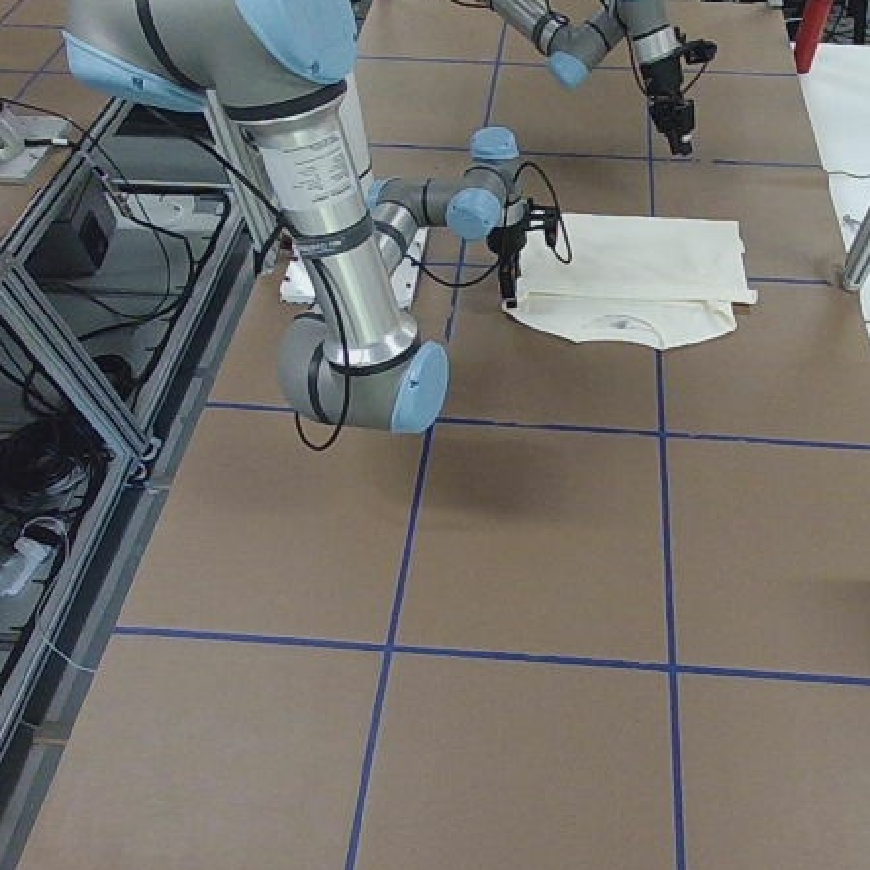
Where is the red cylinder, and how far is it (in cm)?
(816, 16), 199.2 cm
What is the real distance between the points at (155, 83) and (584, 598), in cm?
80.5
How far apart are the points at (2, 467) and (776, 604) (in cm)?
205.8
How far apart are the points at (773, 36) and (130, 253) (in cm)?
223.5
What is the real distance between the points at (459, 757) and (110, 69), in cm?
84.2
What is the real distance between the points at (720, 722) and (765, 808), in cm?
11.2
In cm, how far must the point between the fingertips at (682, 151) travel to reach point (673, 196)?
17.8
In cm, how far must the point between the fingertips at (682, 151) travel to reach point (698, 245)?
18.8
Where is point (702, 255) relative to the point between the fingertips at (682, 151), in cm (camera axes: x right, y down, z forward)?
5.2, 19.5, 5.2
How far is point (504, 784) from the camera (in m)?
0.920
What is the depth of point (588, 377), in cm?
131.0
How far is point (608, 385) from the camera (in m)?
1.301
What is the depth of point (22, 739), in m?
1.743
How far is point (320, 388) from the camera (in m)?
0.889
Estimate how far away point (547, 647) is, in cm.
102.2
